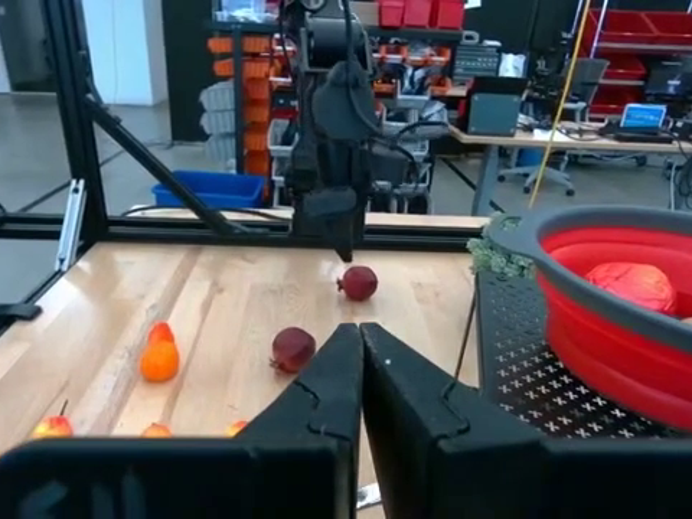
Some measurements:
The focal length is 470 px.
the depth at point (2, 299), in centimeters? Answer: 208.1 cm.
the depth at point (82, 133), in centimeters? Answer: 68.8 cm.
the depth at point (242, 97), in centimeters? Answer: 281.1 cm.
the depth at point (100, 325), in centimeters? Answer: 54.7 cm.
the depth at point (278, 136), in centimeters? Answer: 262.2 cm.
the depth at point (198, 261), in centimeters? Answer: 72.2 cm.
